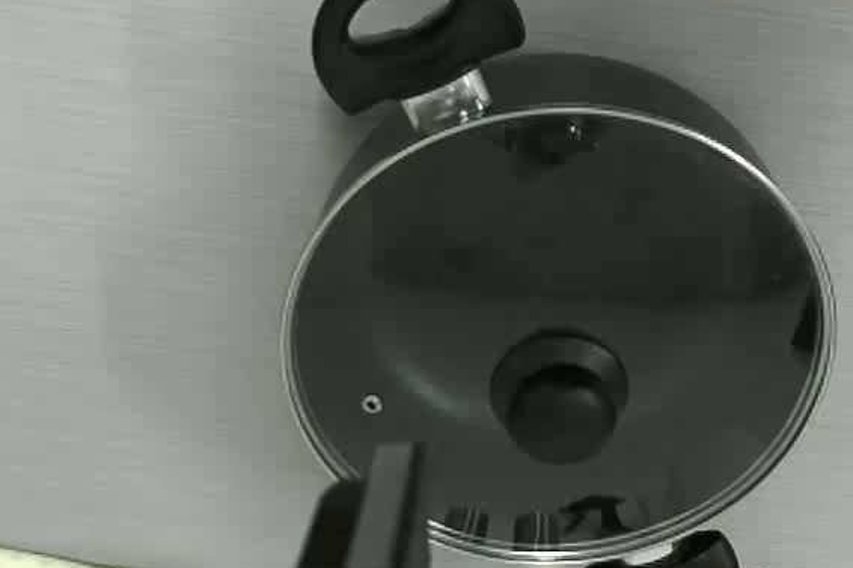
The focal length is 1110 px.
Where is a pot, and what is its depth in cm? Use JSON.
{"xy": [559, 306], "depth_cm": 51.2}
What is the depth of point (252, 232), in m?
0.589
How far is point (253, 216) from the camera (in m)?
0.584
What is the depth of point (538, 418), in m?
0.459
